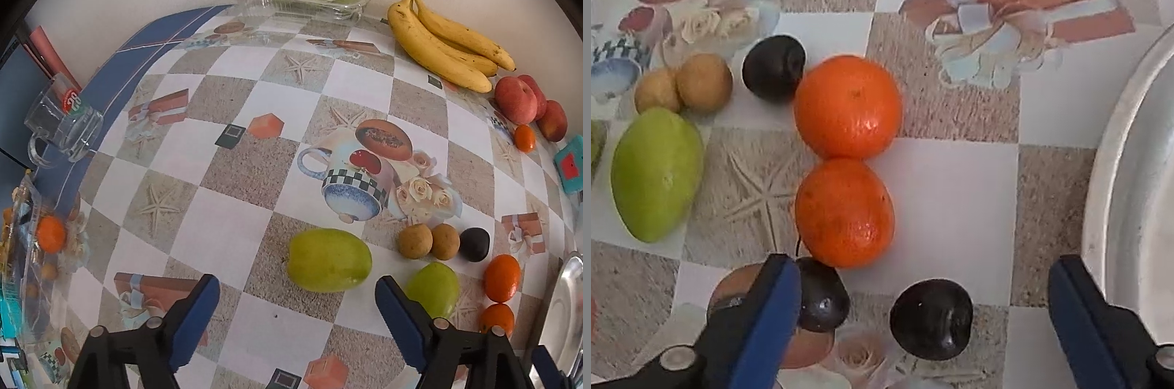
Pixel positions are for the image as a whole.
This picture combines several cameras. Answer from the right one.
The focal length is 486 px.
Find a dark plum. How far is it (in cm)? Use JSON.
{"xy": [931, 319], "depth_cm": 14.2}
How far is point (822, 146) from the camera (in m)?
0.165
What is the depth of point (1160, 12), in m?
0.198
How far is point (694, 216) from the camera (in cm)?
18.6
